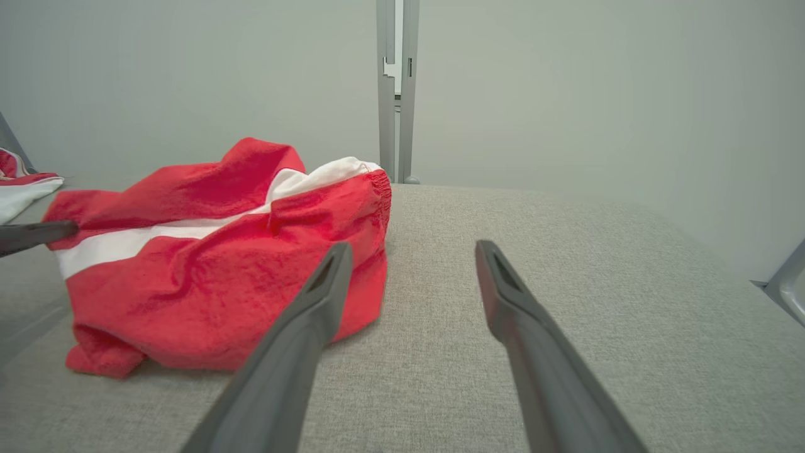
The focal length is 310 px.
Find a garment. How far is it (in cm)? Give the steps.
Location: (197, 249)
Edge pixels: (66, 282), (385, 230)
Apparent span = √((385 − 66)² + (282 − 230)²) = 323 px
True span ≈ 21.3 cm
Distance from the camera = focal length × true span / apparent span = 310 × 21.3 / 323 = 20.4 cm
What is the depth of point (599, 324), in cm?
23.5
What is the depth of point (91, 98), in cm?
68.8
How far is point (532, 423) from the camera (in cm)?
6.3
